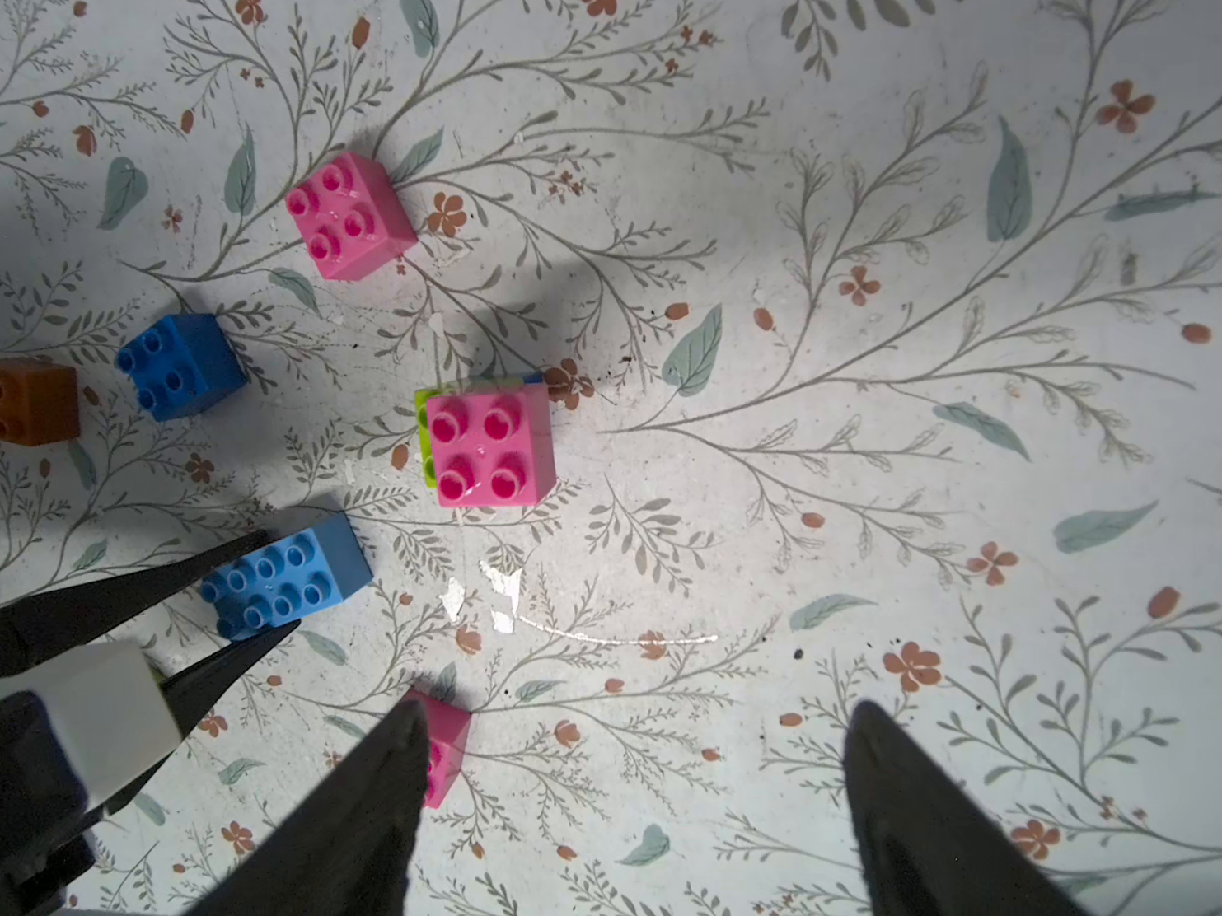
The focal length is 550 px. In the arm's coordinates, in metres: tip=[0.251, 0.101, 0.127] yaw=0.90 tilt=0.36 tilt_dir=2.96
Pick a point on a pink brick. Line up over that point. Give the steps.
Pink brick: pixel (446, 748)
Where the gripper would land: (702, 509)
Gap right in the image ≈ -0.102 m
Gap up in the image ≈ -0.098 m
Image right, in the arm's axes = (cos(yaw), sin(yaw)) = (cos(0.90), sin(0.90)) = (0.622, 0.783)
Image up, in the arm's axes = (-sin(yaw), cos(yaw)) = (-0.783, 0.622)
Move = gap right × image right + gap up × image up = -0.102 × (0.622, 0.783) + (-0.098) × (-0.783, 0.622) = (0.013, -0.141) m
New position = tip + move = (0.251, 0.101) + (0.013, -0.141) = (0.264, -0.040) m
Length of the move = √(0.013² + (-0.141)²) = 0.142 m
Lined up before the move (within 0.02 m)? 0.142 ≥ 0.02, so no
